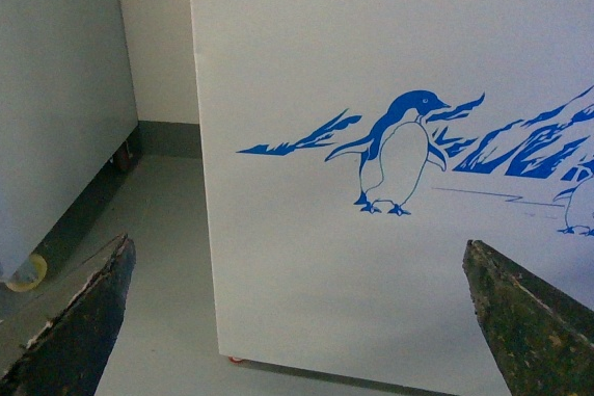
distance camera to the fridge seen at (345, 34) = 33.0 cm
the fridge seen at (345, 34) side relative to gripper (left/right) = Right
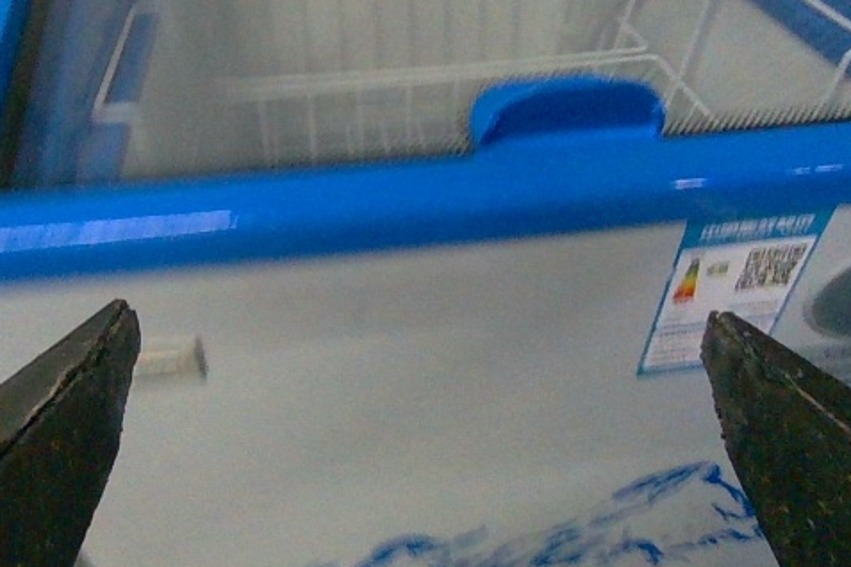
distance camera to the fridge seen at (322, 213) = 26.7 cm
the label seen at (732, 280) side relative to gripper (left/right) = Right
